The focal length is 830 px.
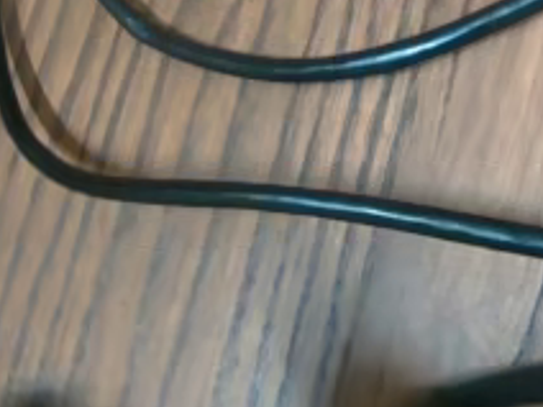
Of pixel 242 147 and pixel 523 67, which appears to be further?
pixel 242 147

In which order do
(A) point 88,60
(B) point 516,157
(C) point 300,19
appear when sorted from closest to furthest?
(B) point 516,157 → (C) point 300,19 → (A) point 88,60

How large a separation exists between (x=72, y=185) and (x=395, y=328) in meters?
0.074

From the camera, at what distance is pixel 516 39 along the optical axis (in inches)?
5.84

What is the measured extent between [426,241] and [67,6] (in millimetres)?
105

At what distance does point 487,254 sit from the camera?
14.4cm

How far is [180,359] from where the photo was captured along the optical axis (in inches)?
6.54

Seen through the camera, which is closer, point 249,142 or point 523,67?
point 523,67

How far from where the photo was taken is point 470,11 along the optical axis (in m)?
0.153

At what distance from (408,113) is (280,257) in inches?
1.43

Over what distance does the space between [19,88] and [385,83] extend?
0.092 meters

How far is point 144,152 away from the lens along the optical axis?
0.585 feet

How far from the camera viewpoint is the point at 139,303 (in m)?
0.173

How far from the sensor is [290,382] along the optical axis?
155 millimetres

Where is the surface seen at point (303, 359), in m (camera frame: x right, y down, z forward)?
(0.006, 0.028, 0.155)

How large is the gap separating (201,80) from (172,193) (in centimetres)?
2.7

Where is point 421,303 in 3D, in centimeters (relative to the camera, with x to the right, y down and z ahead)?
(2.6, 1.7, 14.8)

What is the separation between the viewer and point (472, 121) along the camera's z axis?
149mm

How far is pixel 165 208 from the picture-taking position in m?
0.174

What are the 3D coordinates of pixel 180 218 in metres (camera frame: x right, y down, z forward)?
(-0.019, 0.003, 0.172)

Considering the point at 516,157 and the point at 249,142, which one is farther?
the point at 249,142

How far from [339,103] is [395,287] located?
1.45 inches

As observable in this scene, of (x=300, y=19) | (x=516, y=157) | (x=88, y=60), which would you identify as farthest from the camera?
(x=88, y=60)
